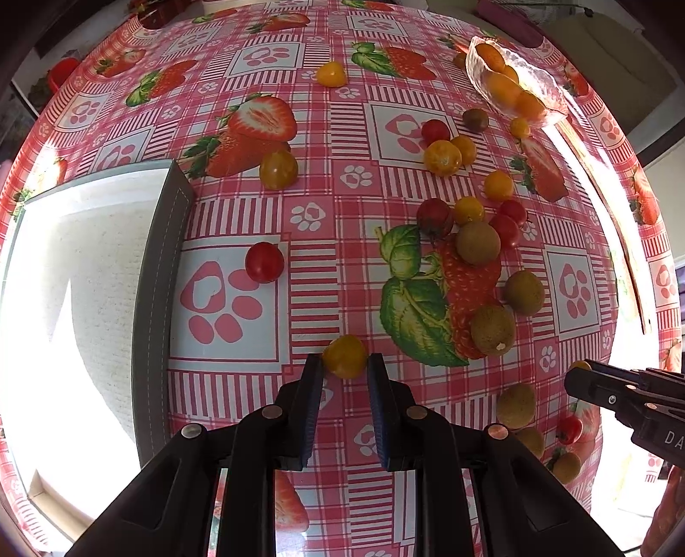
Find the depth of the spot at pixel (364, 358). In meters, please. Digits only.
0.122

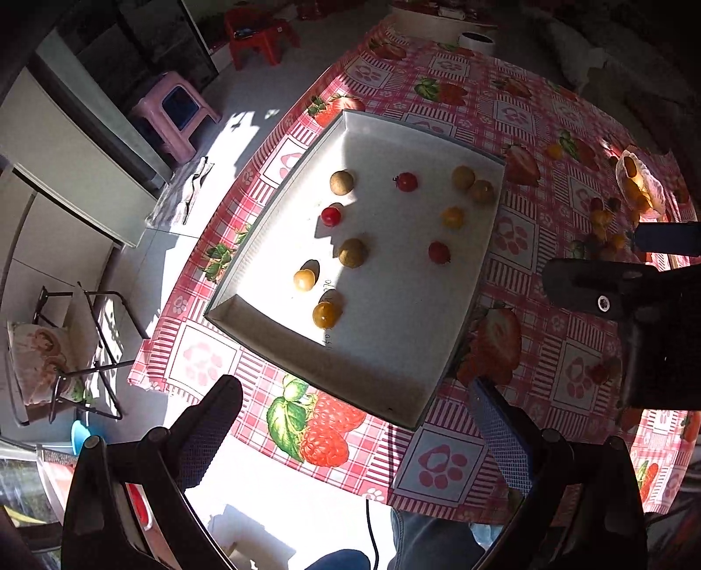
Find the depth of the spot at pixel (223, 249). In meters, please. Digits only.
0.258

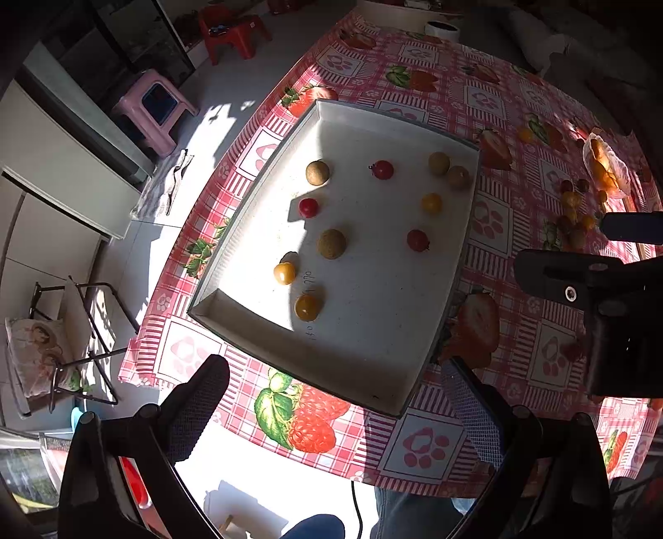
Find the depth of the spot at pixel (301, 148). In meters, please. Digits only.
0.279

